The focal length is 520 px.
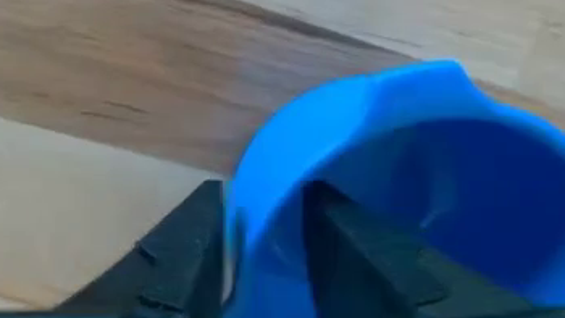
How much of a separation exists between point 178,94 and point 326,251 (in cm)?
5.9

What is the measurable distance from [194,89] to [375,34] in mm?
48

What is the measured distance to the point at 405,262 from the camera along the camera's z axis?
74mm

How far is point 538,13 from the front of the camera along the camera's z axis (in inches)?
5.61

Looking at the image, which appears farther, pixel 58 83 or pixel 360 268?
pixel 58 83

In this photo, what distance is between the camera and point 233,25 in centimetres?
12.5

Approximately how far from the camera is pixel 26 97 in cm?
12.1

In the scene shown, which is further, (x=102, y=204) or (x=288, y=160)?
(x=102, y=204)

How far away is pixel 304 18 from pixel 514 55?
5.9 cm

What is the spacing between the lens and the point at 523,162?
4.55 inches

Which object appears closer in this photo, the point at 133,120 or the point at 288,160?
the point at 288,160

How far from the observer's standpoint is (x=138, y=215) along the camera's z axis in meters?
0.14

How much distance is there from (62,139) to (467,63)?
107 millimetres

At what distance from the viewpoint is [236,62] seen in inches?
5.09

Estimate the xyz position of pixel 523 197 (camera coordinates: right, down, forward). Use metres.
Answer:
(0.053, 0.008, 0.123)

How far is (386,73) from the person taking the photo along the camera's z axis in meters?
0.09

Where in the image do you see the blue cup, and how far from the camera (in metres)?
(452, 191), 0.136 metres

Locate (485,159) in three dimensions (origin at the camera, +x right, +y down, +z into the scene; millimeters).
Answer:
(45, 0, 125)
